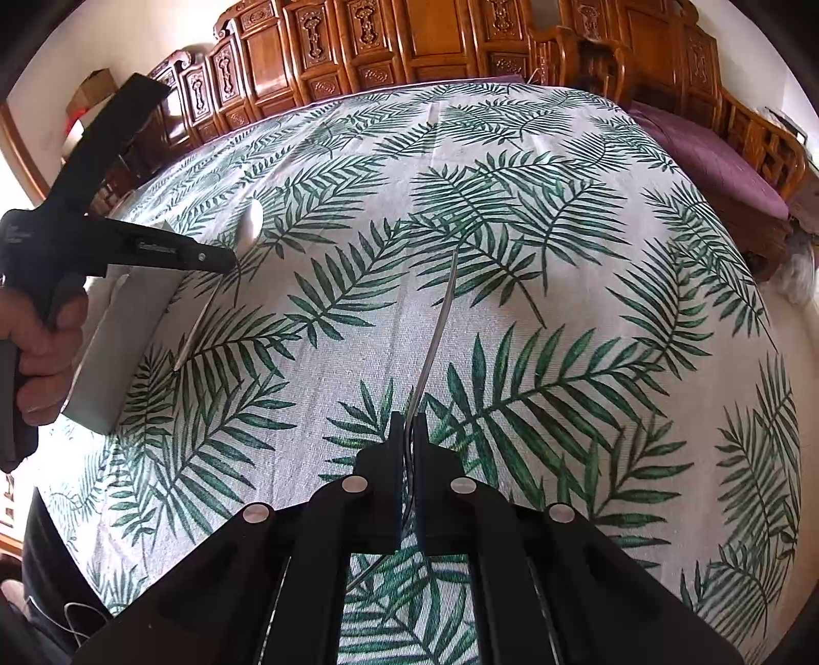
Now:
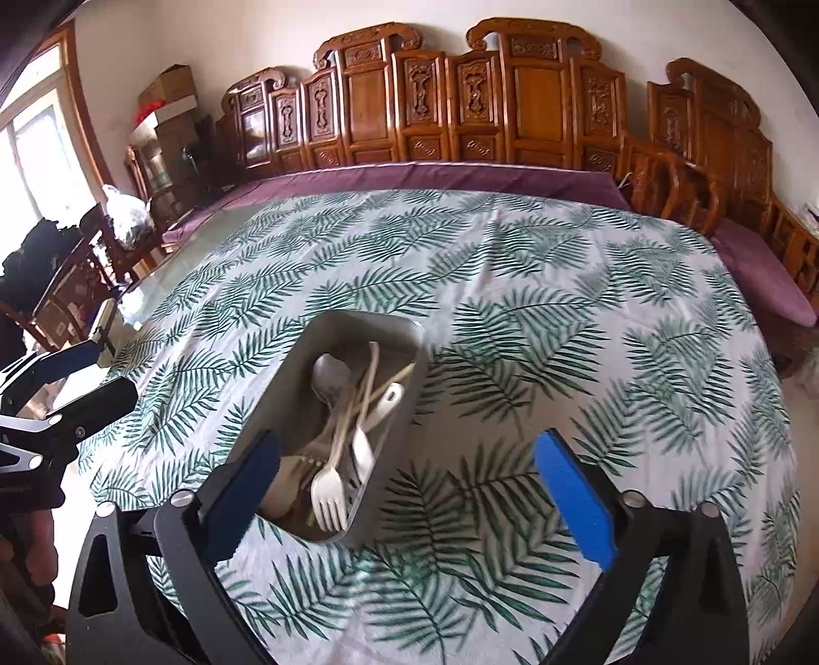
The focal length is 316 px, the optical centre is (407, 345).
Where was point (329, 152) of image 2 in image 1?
[239, 113]
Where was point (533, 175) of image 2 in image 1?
hidden
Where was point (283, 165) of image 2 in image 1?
[201, 136]
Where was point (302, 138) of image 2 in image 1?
[214, 106]
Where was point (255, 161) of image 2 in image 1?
[176, 139]
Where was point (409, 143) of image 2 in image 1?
[309, 86]
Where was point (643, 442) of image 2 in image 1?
[397, 289]
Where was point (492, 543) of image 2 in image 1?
[180, 424]
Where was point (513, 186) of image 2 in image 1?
hidden
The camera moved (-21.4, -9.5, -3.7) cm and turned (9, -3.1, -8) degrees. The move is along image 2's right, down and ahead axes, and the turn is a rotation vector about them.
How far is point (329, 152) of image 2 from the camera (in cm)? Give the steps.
Same point in image 1: (239, 113)
Lens distortion: too large to triangulate
Estimated depth ≈ 125.2 cm
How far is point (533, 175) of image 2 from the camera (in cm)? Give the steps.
Same point in image 1: hidden, so can't triangulate
Estimated depth ≈ 90.9 cm
